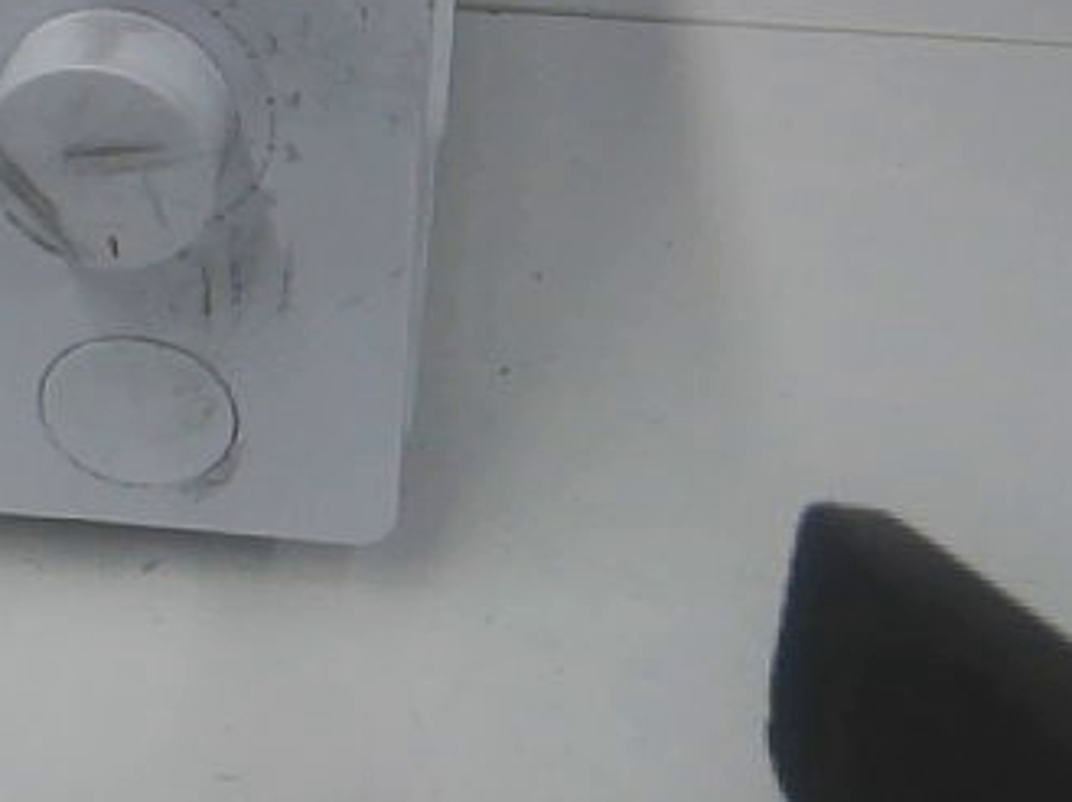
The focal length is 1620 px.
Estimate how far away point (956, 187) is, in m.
0.435
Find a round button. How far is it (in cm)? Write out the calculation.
Pixel: (144, 415)
Edge pixels: (39, 402), (237, 421)
Span in the image = √((237 − 39)² + (421 − 402)²) = 199 px
Real span ≈ 3.5 cm
Depth = focal length × real span ÷ span in the image = 1620 × 3.5 ÷ 199 = 28.5 cm
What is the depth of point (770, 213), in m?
0.424
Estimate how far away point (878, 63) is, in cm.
49.2
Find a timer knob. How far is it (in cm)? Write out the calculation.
Pixel: (112, 125)
Edge pixels: (84, 270), (129, 13)
Span in the image = √((129 − 84)² + (270 − 13)²) = 261 px
Real span ≈ 4.0 cm
Depth = focal length × real span ÷ span in the image = 1620 × 4.0 ÷ 261 = 24.8 cm
